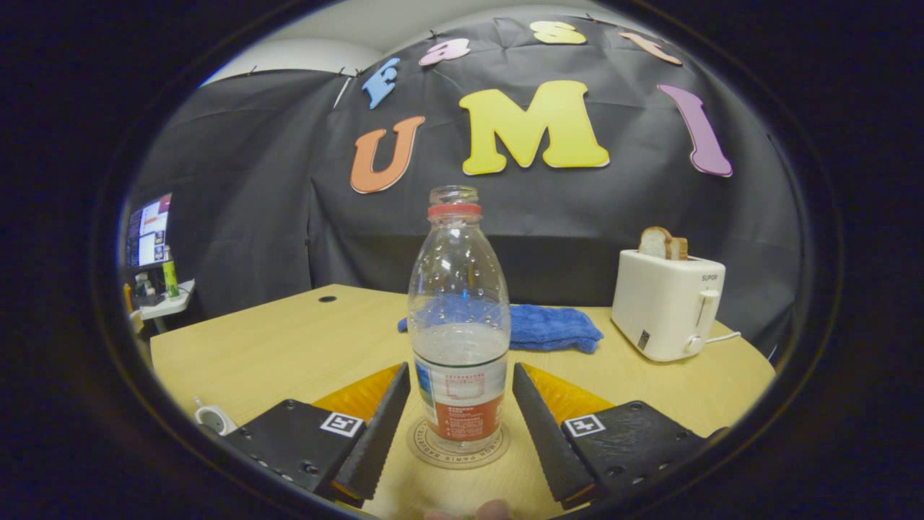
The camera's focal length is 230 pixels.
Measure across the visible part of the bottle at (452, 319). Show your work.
Physical span ≈ 5.3 cm
Edge pixels: (408, 319), (510, 319)
Apparent span = 510 − 408 = 102 px
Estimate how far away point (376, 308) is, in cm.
52.4
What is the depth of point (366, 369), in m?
0.26
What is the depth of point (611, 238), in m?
0.40
